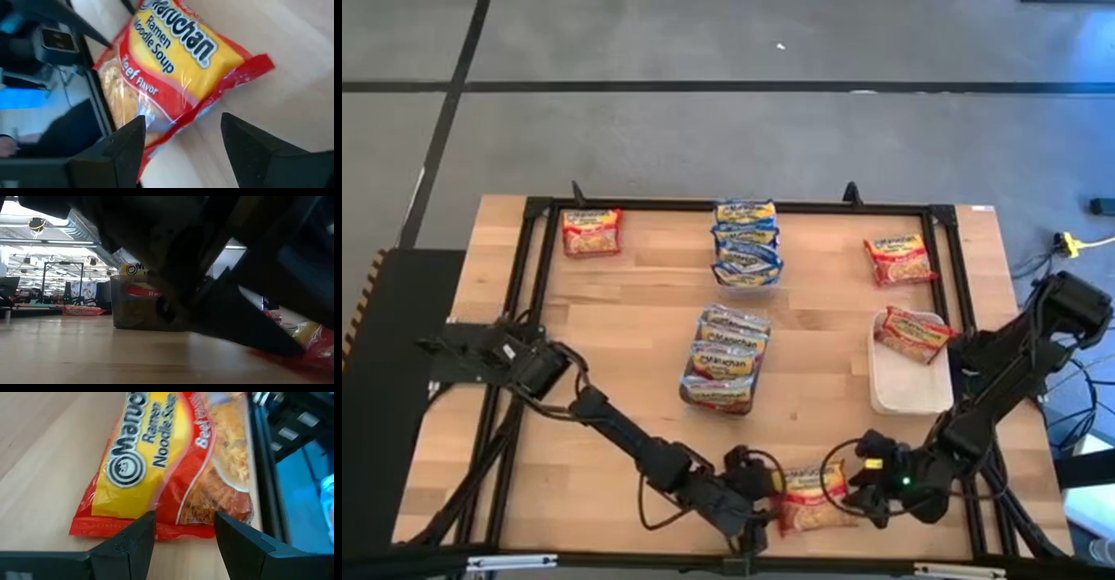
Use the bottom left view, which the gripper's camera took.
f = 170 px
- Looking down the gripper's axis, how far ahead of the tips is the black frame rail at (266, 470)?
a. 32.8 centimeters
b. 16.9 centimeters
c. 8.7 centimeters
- c.
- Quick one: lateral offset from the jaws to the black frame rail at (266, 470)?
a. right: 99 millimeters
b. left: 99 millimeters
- a.
